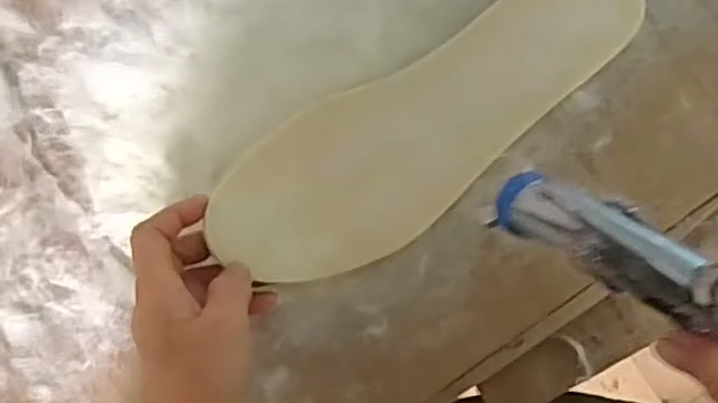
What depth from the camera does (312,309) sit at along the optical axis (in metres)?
0.428

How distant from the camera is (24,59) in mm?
436

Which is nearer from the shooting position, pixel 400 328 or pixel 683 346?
pixel 683 346

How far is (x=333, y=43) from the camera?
42.4 centimetres

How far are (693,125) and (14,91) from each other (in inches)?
15.48

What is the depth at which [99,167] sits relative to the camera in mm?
439

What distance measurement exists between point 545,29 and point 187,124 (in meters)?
0.214

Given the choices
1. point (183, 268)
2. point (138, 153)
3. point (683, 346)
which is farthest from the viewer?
point (138, 153)

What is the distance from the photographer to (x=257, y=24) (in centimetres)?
43.5

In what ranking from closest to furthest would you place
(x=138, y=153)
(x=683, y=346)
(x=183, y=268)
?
(x=683, y=346) < (x=183, y=268) < (x=138, y=153)

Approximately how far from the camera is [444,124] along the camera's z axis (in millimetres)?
407

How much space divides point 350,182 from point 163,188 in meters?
0.116

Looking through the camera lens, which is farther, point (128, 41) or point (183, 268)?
point (128, 41)

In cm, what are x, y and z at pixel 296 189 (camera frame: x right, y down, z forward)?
(-3.5, -0.6, 40.3)

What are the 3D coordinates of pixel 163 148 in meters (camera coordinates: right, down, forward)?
(-0.118, -0.032, 0.437)

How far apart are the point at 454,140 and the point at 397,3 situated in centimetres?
8.6

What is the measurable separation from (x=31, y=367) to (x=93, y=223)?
11.9cm

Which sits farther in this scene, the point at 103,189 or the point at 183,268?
the point at 103,189

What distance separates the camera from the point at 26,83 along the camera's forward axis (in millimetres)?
437

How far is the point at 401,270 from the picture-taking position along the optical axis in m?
0.413

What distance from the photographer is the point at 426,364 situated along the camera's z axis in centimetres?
41.4

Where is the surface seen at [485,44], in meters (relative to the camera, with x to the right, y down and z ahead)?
(0.069, -0.085, 0.397)

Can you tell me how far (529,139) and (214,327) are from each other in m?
0.203
